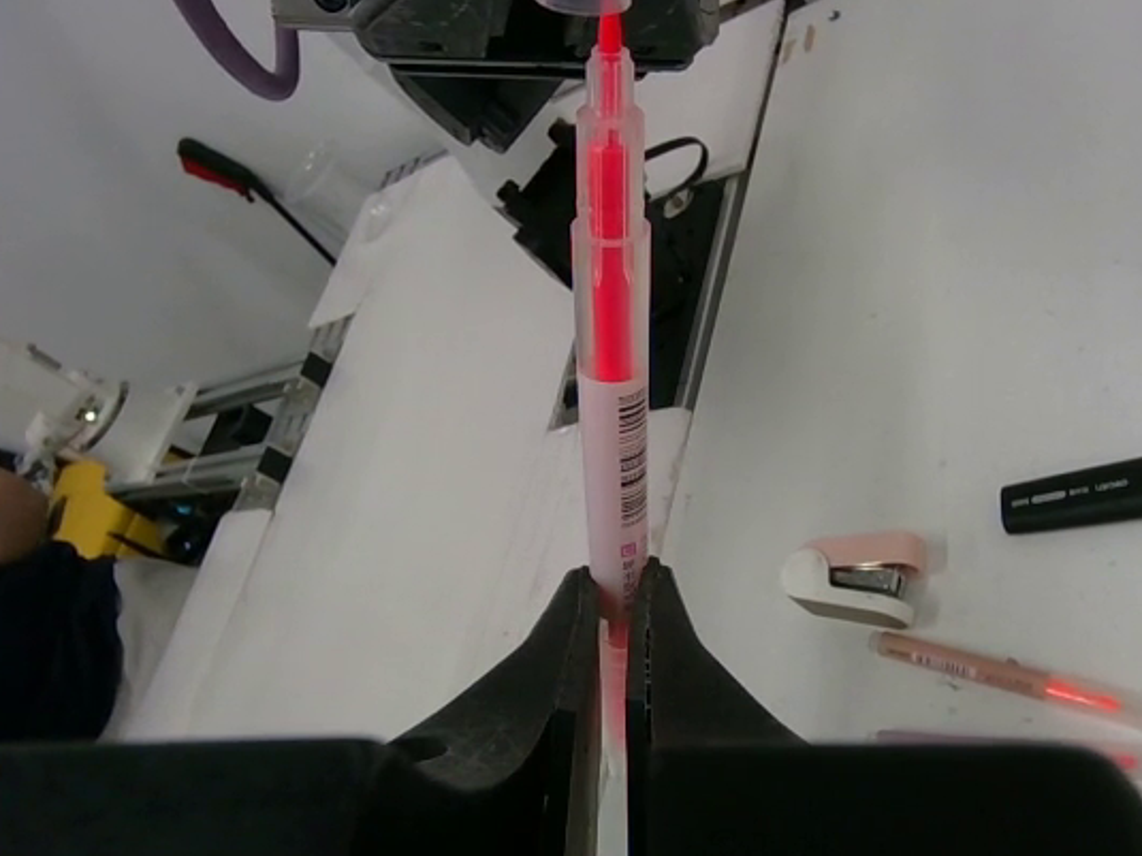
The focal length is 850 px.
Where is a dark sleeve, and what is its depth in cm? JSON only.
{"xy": [45, 656], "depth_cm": 106.4}
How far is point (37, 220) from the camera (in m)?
1.23
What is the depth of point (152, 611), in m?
1.14
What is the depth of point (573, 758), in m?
0.07
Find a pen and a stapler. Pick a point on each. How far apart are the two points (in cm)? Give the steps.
Pen: at (1042, 686), depth ~ 34.3 cm
Stapler: at (844, 579), depth ~ 39.9 cm
Gap in the image plane ~ 7.9 cm
Depth gap = 39.9 - 34.3 = 5.6 cm
Distance = sqrt(gap in the image plane**2 + depth gap**2) = sqrt(7.9**2 + 5.6**2) = 9.7 cm
